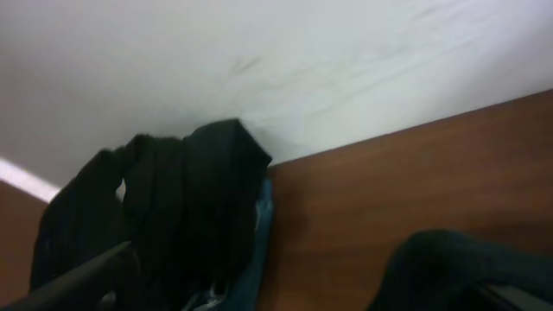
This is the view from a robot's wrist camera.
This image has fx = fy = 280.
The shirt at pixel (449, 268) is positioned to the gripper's right.
